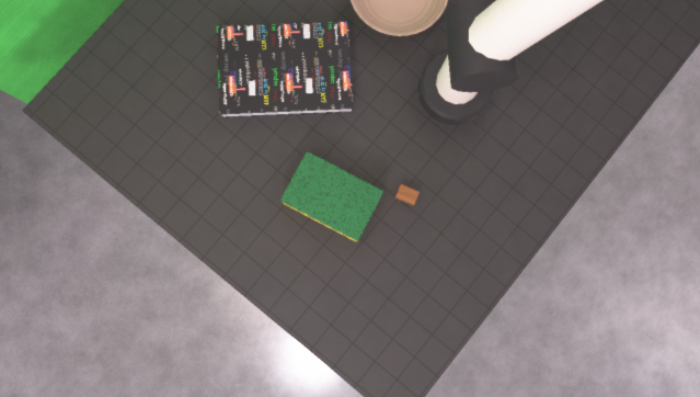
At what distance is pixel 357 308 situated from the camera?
773 mm

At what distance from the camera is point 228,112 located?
781 mm

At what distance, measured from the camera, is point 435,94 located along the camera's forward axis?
77.2cm

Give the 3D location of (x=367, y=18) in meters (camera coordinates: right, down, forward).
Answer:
(0.024, -0.243, 0.800)

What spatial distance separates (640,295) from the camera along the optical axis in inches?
58.91

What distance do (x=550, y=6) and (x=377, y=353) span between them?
472 millimetres

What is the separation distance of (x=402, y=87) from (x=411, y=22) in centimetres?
9.0

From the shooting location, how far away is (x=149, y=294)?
1.475 metres

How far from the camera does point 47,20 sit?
88.2cm

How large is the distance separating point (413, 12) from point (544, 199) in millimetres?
313

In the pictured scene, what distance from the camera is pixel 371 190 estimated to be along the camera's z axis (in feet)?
2.497

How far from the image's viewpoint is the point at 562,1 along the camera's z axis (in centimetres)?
49.0

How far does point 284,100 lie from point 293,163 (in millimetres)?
85

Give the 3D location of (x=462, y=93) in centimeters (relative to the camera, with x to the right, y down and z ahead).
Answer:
(13.9, -12.9, 72.5)

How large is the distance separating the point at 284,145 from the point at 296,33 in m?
0.150

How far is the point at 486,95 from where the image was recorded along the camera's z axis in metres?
0.773

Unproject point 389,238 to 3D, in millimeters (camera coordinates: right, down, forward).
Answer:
(52, 53, 784)
